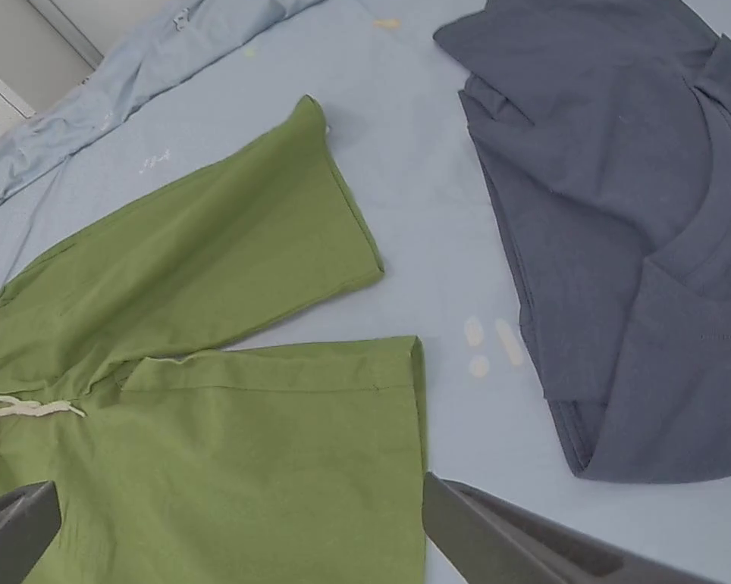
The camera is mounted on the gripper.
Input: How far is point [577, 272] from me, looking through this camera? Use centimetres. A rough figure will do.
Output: ~21 cm.
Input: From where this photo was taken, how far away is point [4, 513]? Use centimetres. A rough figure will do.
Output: ~5 cm.
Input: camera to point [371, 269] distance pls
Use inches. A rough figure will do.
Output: ~10 in.
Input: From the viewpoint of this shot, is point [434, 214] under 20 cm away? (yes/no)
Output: No.
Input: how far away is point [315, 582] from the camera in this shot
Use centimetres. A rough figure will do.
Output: ~16 cm.
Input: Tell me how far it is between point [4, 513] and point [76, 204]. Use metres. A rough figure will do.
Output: ~0.58 m.
